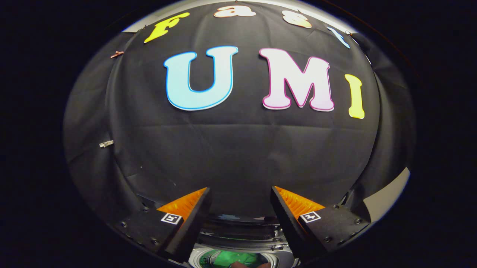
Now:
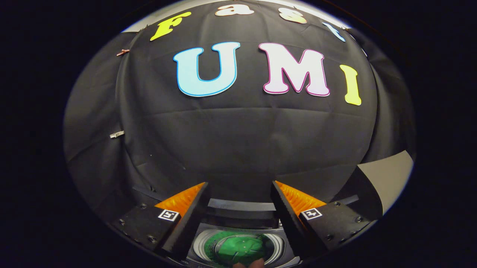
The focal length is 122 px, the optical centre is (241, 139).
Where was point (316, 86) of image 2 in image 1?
[320, 99]
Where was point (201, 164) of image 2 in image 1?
[193, 182]
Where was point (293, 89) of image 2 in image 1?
[295, 103]
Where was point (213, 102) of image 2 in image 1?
[205, 117]
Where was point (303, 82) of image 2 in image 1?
[307, 96]
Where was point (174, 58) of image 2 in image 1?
[165, 63]
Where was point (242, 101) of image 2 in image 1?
[238, 117]
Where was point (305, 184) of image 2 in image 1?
hidden
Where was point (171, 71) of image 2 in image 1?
[161, 79]
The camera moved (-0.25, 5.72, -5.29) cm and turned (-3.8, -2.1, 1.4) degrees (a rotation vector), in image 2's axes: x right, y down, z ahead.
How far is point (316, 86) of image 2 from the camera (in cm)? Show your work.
Same point in image 1: (320, 99)
Lens distortion: too large to triangulate
Depth by eye ~ 44.7 cm
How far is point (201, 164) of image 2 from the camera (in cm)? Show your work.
Same point in image 1: (193, 182)
Lens distortion: too large to triangulate
Depth by eye ~ 60.7 cm
